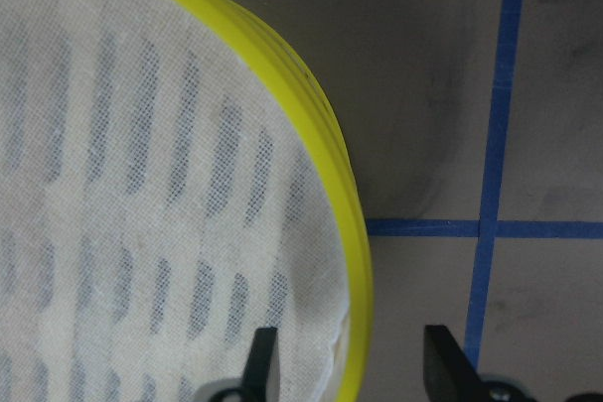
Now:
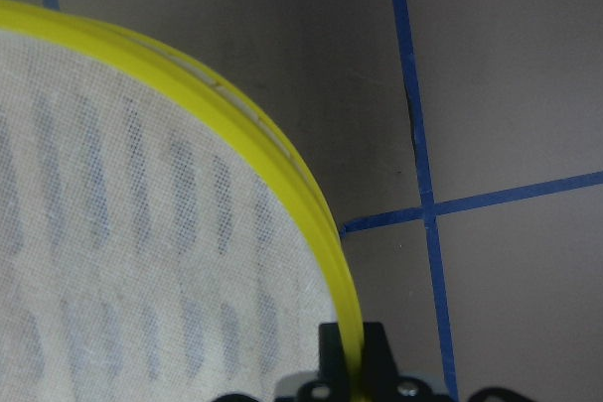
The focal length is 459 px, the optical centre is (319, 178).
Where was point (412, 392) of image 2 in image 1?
on the gripper
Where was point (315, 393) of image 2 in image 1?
on the gripper
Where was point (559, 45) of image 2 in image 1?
out of view
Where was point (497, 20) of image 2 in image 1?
out of view
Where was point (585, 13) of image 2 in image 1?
out of view
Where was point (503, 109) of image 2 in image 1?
out of view
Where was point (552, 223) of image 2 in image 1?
out of view
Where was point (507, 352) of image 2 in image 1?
out of view
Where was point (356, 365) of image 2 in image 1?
moved
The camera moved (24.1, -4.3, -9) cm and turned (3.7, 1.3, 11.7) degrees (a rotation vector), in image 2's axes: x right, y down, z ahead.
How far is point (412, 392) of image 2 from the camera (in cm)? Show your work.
Same point in image 1: it moves with the camera, so can't triangulate
Depth: about 11.1 cm
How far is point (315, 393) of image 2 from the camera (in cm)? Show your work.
Same point in image 1: it moves with the camera, so can't triangulate
Depth: about 11.1 cm
